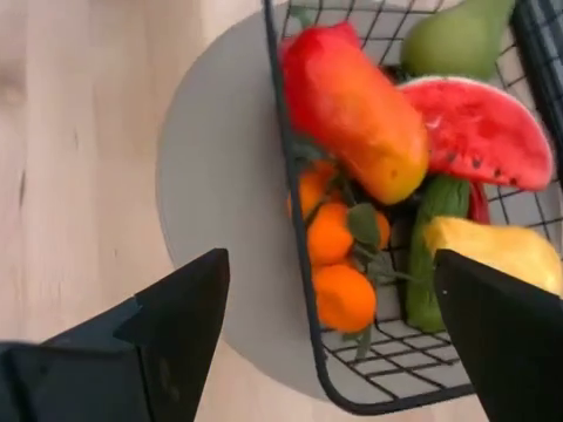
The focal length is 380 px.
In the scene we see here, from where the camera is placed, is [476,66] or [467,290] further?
[476,66]

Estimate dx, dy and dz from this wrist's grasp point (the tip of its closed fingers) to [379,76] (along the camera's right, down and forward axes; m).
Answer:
(0.046, -0.100, 0.119)

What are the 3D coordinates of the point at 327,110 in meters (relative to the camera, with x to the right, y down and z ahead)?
(0.027, -0.059, 0.221)

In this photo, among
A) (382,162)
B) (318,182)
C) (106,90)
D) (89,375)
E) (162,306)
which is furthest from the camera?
(106,90)

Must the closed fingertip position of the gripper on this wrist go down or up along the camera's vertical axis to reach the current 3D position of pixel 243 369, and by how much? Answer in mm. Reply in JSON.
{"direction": "down", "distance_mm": 97}

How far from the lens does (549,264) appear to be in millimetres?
241

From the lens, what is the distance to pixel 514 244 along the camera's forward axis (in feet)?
0.800

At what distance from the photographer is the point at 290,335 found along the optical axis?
0.290m

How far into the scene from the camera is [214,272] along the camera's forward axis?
101 millimetres

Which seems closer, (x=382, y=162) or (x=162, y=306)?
(x=162, y=306)

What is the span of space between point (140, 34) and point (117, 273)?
20.9 cm

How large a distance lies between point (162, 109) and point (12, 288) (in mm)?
172

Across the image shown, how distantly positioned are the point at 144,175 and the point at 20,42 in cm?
15.1

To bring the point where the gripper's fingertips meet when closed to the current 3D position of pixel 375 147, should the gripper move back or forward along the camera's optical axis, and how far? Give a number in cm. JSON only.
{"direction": "forward", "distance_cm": 11.1}

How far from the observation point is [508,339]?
0.076m

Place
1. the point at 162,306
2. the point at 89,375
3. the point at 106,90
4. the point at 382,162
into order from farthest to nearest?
the point at 106,90
the point at 382,162
the point at 162,306
the point at 89,375

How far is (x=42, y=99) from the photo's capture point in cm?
30.2

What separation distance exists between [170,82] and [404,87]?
0.195 metres

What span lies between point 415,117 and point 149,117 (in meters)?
0.211

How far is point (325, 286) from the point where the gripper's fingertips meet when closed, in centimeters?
12.5

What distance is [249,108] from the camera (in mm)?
337

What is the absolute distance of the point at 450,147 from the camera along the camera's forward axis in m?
0.252

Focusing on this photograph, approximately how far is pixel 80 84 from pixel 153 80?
57mm

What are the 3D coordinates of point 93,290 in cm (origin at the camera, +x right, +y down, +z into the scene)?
(-13.3, 5.6, 27.1)

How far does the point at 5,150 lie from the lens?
28.6 centimetres

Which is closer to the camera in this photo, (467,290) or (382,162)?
(467,290)

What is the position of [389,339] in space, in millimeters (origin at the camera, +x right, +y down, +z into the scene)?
(87, 103, 302)
